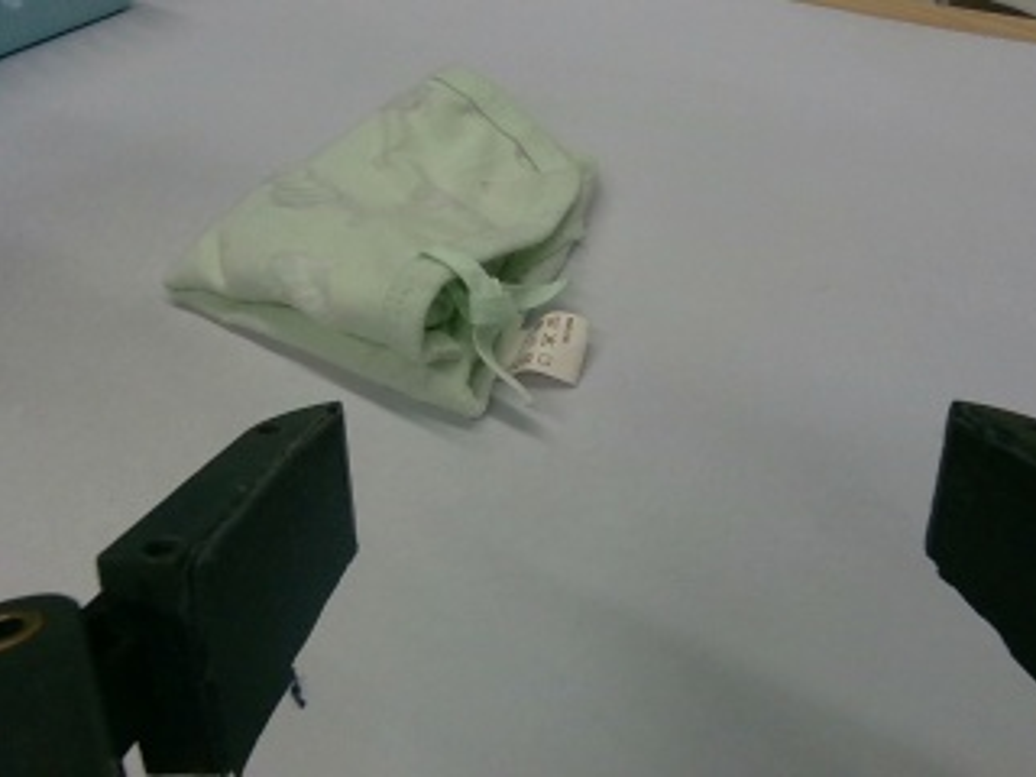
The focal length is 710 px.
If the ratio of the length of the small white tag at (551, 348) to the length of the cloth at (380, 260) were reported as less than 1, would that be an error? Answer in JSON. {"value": "no"}
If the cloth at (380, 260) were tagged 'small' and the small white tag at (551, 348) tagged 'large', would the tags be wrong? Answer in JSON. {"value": "yes"}
